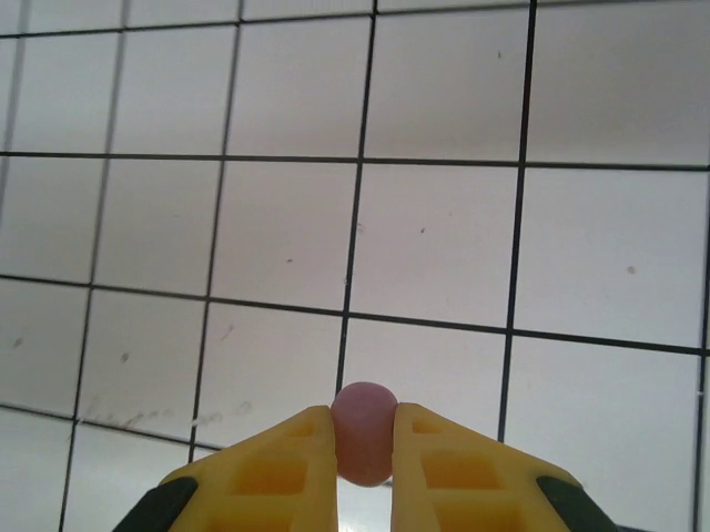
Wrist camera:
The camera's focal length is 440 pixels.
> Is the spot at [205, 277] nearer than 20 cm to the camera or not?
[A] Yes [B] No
[B]
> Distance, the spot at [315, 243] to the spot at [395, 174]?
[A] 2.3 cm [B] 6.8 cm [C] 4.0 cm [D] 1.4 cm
[B]
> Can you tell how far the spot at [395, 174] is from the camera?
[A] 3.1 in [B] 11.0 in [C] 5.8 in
[B]
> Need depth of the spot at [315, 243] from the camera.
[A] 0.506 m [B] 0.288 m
[B]
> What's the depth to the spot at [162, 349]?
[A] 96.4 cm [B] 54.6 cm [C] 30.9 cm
[C]
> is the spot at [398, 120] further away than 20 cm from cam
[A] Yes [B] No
[A]
